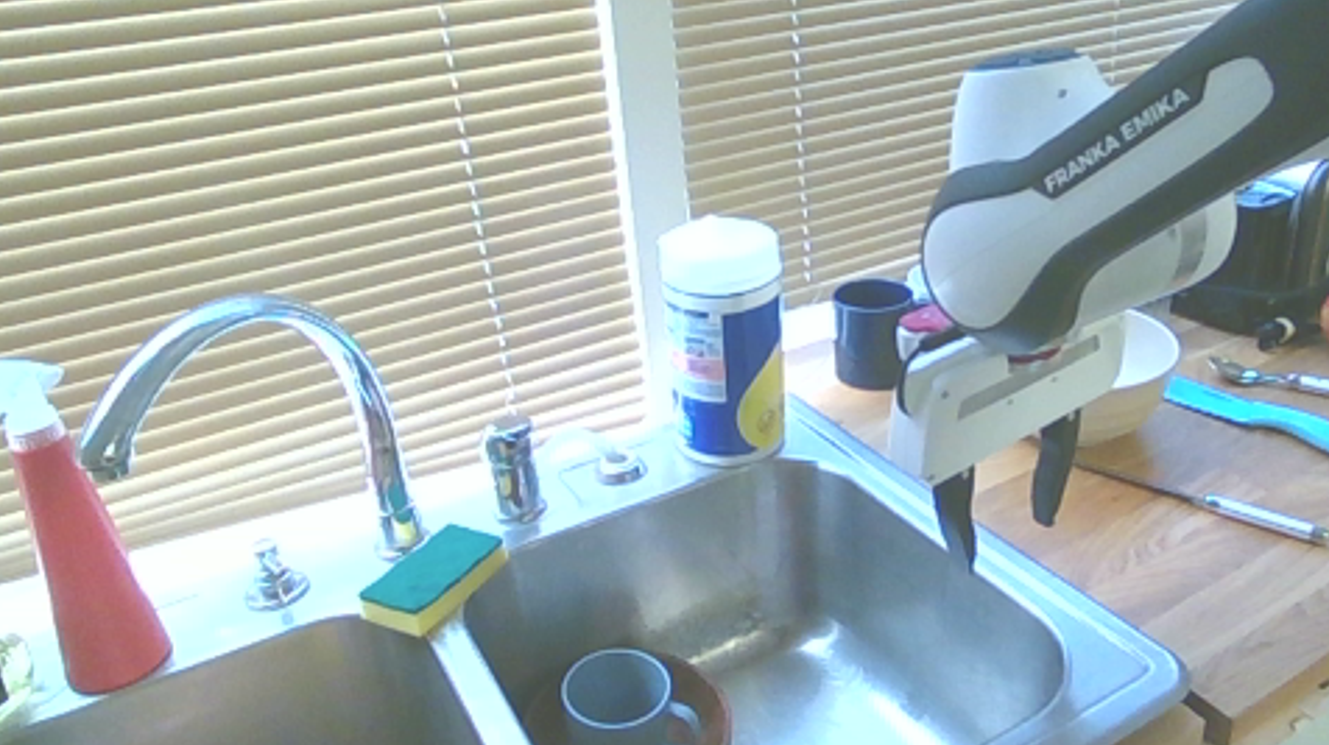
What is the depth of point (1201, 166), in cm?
45.0
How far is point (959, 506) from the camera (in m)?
0.733
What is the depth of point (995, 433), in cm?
72.0
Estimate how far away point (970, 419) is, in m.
0.701
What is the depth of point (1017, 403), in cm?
72.5
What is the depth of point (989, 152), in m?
0.642
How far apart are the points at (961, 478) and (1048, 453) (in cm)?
9.8
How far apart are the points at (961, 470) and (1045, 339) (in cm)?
20.0
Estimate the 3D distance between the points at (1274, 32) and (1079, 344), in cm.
35.7
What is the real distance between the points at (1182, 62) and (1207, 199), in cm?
5.7
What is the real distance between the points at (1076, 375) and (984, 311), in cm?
23.4
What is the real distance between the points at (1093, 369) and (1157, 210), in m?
0.311
